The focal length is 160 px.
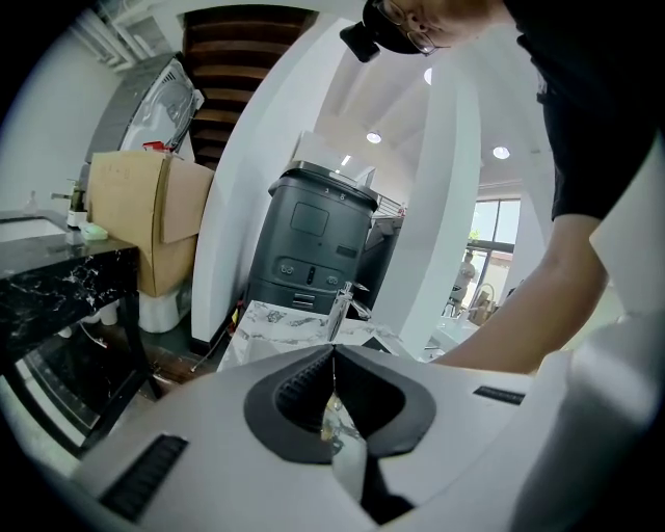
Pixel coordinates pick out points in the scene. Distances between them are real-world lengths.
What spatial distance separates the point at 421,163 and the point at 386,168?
4856 mm

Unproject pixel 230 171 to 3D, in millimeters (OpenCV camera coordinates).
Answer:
(-395, -373, 490)

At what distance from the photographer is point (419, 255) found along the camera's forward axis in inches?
22.71

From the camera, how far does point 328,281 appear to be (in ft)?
2.54

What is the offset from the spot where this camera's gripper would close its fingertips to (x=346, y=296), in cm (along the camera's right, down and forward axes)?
(2.8, 1.7, 27.0)

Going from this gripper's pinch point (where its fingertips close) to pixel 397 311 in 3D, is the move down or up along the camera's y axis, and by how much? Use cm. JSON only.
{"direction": "down", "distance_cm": 12.7}

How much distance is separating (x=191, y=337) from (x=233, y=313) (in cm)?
33.9

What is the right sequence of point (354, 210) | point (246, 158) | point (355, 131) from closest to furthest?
point (246, 158), point (354, 210), point (355, 131)

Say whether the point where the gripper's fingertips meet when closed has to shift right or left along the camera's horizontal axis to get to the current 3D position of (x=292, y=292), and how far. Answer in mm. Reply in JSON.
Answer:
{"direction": "left", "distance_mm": 194}

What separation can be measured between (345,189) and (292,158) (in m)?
1.30

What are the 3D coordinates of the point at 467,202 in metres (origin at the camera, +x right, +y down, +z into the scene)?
(0.564, -0.276, 0.507)

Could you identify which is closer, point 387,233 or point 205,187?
point 205,187

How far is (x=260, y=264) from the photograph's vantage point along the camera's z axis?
70.2 cm

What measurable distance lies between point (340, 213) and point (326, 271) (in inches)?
11.29

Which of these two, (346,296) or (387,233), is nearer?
(346,296)

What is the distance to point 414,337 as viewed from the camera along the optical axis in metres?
0.58

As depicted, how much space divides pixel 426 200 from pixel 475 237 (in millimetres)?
5780

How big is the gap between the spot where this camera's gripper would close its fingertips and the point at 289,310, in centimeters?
34.7

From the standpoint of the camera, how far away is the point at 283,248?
2.242 ft

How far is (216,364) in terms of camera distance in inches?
23.46

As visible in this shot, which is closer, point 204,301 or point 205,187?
point 205,187

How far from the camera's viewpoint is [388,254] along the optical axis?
1013 mm

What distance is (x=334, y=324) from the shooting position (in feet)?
1.30

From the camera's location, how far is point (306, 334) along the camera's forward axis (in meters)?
0.40

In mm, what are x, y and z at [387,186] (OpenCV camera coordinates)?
(1839, -2725, 4741)

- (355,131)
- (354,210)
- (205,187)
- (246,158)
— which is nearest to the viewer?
(205,187)

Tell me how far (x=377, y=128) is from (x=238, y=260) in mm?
5753
